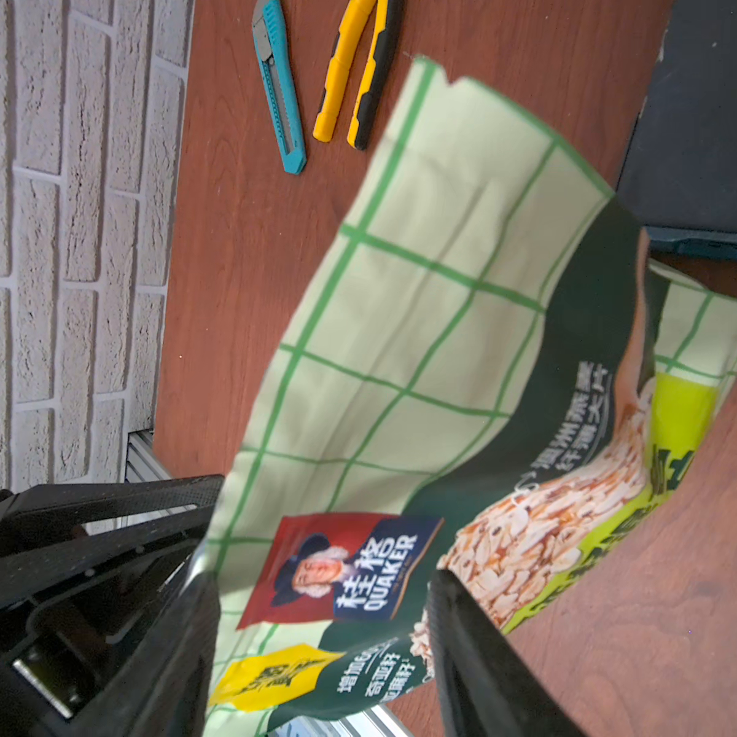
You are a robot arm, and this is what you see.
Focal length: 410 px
Operator: In the frame, is the oat pouch near <501, 374> right or left of the jaws?
Robot: Right
Operator: what side of the teal utility knife near <271, 78> is the gripper on, horizontally speaking, in this image?
Robot: Right
Operator: Against the oat pouch near <501, 374>, is the teal utility knife near <271, 78> farther from or nearer to the camera? Reply farther or closer.
Robot: Farther
Operator: vertically in the picture, does the oat pouch near <501, 374> go down or up to reach the teal utility knife near <271, 78>?
Robot: Up
